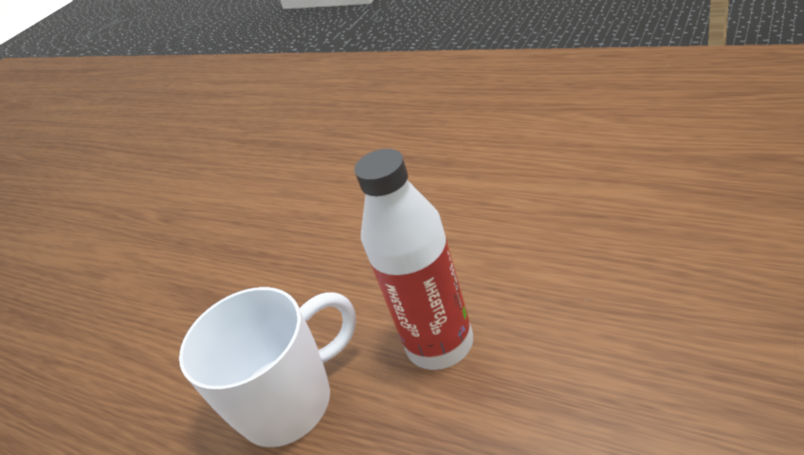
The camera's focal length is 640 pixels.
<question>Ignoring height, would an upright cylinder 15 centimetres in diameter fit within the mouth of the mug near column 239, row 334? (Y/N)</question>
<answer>N</answer>
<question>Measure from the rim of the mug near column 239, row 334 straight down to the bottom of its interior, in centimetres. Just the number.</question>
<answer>7</answer>
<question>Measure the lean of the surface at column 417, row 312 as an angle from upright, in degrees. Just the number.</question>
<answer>0</answer>
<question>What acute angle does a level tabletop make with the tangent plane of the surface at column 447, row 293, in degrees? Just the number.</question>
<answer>90</answer>
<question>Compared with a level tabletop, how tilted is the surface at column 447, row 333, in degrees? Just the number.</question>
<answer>90</answer>
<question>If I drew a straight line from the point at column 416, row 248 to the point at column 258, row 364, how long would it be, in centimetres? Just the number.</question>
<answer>18</answer>
